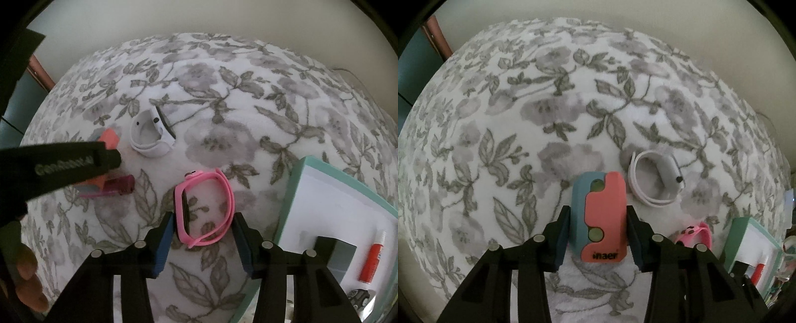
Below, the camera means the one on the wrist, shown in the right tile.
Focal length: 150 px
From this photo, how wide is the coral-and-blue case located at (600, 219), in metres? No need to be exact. 0.04 m
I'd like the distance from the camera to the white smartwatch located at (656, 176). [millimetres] 151 mm
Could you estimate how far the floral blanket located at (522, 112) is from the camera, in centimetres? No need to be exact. 16 cm
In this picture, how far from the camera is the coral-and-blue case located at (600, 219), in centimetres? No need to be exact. 10 cm
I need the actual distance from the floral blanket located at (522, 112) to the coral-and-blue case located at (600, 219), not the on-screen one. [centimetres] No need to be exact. 15 cm
